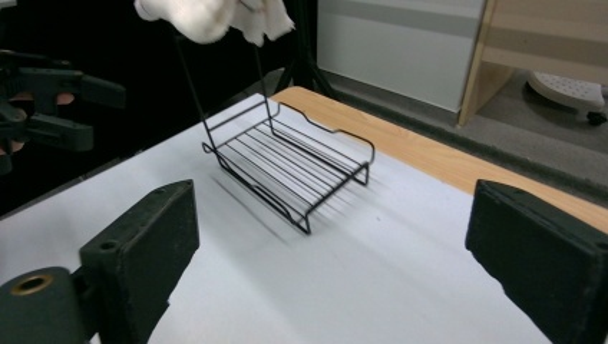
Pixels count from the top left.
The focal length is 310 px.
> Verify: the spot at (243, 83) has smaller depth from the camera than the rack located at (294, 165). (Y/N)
N.
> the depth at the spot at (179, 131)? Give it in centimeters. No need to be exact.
The spot at (179, 131) sits about 166 centimeters away.
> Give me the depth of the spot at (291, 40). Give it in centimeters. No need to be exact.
152 centimeters from the camera.
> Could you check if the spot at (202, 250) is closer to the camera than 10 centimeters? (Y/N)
N.
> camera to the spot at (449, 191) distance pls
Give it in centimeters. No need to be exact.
39 centimeters or so.
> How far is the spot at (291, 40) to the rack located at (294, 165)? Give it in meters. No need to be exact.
Around 1.24 meters, point to point.
